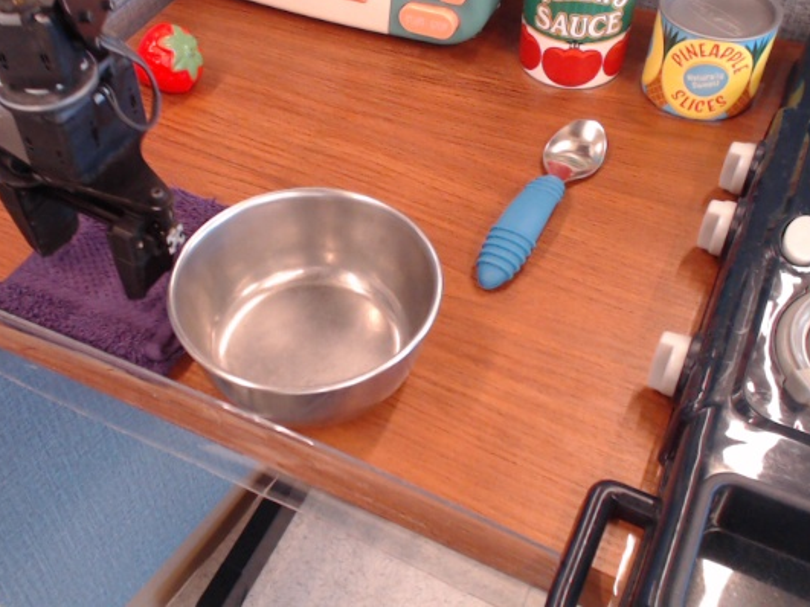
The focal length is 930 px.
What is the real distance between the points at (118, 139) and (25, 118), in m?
0.040
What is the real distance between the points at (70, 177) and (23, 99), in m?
0.042
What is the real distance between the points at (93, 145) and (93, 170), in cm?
1.1
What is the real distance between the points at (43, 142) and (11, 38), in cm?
5.0
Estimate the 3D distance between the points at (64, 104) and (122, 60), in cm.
3.8
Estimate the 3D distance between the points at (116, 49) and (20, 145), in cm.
6.6
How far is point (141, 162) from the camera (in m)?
0.393
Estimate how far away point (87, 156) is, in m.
0.380
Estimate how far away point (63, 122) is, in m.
0.360
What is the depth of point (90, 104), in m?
0.371
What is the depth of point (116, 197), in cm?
38.0
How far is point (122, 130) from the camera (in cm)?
39.4
